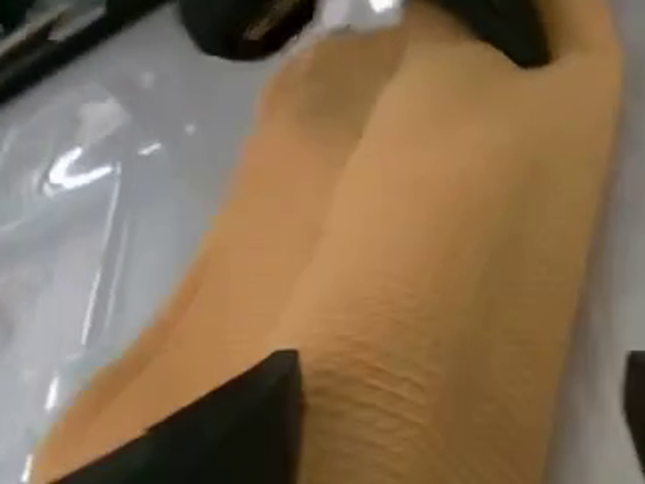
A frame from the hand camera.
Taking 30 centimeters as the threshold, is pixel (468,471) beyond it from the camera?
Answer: no
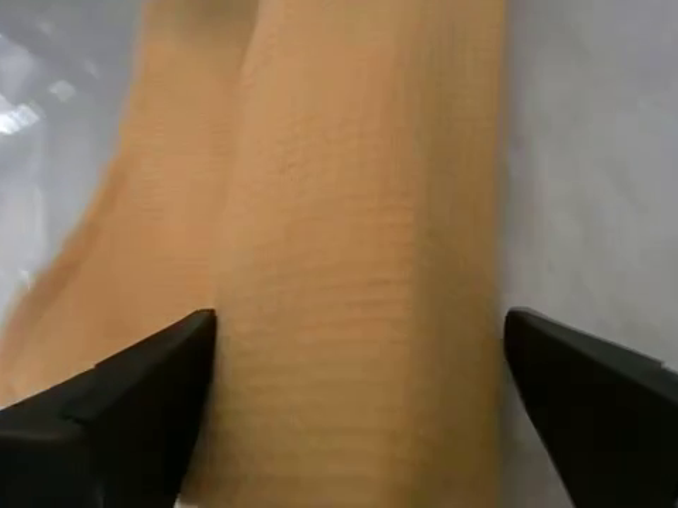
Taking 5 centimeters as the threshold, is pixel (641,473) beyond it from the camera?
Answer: yes
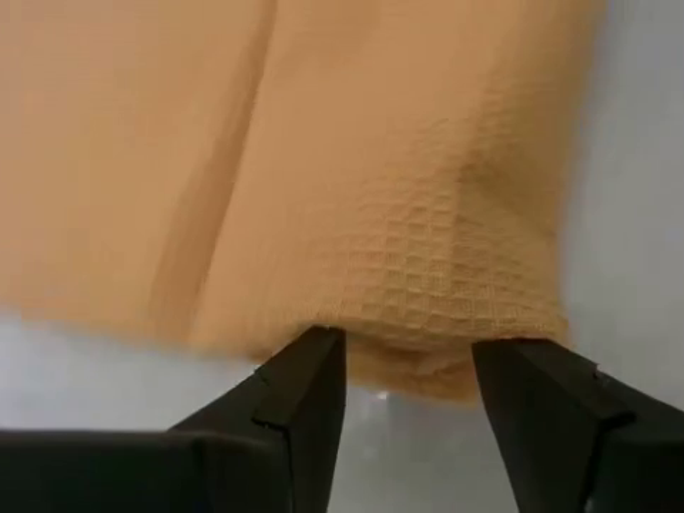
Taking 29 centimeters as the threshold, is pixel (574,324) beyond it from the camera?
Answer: no
